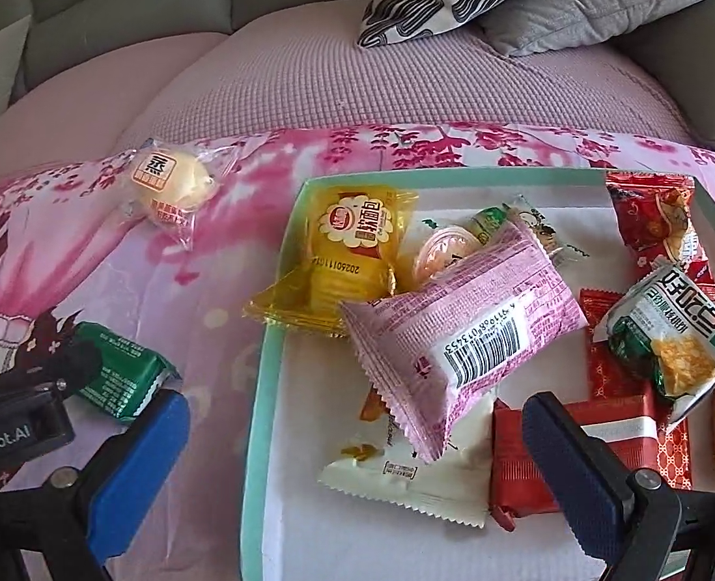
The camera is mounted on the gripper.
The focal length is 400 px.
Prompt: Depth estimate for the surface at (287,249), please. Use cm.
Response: 20.7 cm.

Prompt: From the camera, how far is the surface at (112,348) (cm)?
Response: 18.3 cm.

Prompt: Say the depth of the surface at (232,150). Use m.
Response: 0.323 m.

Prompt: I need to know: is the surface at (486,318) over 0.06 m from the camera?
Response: Yes.

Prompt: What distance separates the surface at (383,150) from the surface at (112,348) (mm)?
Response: 232 mm.

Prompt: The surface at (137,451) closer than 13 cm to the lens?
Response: Yes.

